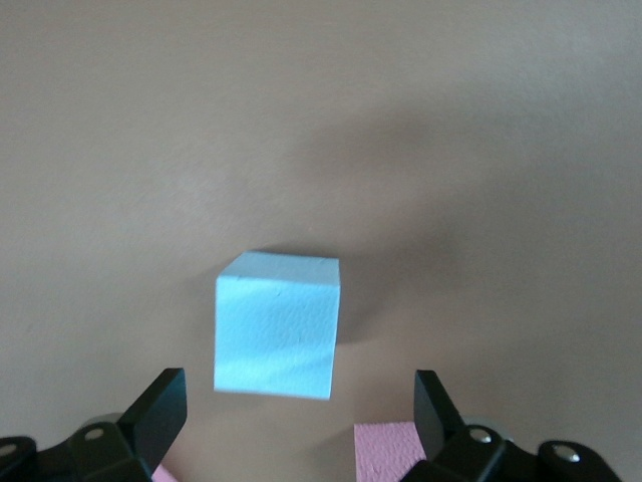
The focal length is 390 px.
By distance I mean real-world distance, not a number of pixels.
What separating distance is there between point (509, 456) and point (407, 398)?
166 millimetres

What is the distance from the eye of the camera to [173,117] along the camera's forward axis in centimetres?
22.8

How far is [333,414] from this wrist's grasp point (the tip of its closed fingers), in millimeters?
114

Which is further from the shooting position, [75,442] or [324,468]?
[324,468]

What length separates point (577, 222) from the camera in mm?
235

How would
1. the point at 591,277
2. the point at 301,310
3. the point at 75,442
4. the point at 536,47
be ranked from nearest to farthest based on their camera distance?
1. the point at 75,442
2. the point at 301,310
3. the point at 536,47
4. the point at 591,277

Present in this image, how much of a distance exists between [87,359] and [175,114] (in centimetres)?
17.3

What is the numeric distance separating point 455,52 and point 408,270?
0.421 ft

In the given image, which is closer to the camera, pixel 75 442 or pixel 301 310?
pixel 75 442

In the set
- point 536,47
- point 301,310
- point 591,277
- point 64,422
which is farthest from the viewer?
point 64,422

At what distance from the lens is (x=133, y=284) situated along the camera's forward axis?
0.25 m

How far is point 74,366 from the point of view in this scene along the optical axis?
262 mm

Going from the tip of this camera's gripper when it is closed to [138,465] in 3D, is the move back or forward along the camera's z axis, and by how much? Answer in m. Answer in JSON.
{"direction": "back", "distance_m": 0.079}

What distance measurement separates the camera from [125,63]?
0.22 metres

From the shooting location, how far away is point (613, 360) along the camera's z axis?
25.2cm

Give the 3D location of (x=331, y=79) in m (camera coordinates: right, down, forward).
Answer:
(0.004, -0.095, 0.222)

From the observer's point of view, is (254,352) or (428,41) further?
(428,41)

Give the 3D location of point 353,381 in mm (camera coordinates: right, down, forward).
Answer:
(20, 91, 259)

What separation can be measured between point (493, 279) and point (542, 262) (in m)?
0.03

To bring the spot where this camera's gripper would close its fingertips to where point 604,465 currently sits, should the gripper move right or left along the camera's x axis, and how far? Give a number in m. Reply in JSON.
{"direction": "right", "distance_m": 0.077}

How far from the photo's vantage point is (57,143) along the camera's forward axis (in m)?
0.23

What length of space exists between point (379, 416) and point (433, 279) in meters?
0.10

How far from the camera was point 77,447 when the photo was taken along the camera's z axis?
100mm

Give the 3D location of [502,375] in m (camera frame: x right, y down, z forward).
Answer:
(0.118, 0.086, 0.256)

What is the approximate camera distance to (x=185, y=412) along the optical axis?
0.495ft

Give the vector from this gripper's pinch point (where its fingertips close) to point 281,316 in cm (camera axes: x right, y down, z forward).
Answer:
(-1.0, -2.8, 2.2)

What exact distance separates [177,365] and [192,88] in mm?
176
